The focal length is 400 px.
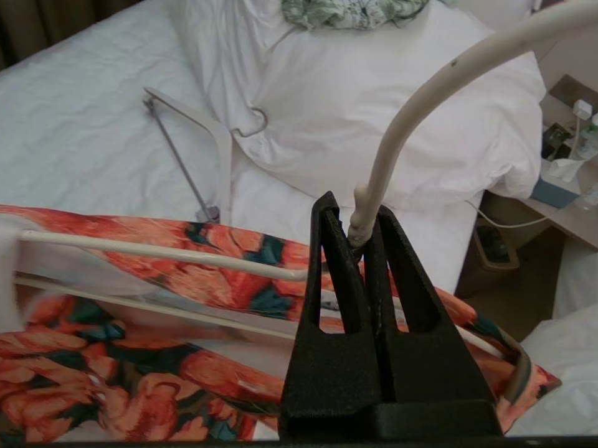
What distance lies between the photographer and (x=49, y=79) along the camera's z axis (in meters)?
1.003

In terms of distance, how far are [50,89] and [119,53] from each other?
215 millimetres

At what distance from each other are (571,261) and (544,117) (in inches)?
22.77

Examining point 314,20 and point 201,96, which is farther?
point 201,96

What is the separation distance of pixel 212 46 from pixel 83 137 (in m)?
0.385

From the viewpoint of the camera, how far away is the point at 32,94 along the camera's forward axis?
3.170 ft

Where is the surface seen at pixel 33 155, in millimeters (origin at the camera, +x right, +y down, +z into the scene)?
(-562, -145, 889)

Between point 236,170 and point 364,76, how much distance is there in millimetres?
373

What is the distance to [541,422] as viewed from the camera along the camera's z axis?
0.928 metres

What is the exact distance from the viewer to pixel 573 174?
4.293 feet

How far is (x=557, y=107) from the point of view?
1.498m

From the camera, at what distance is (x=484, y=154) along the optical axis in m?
0.977

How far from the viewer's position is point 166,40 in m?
1.179

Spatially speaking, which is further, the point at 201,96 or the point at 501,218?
the point at 501,218

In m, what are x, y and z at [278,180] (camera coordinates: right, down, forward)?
(-0.049, -0.110, 1.020)

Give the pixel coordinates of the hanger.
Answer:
(425, 93)

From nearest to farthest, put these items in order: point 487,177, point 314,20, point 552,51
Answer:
1. point 314,20
2. point 487,177
3. point 552,51

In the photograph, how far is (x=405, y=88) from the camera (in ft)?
2.940
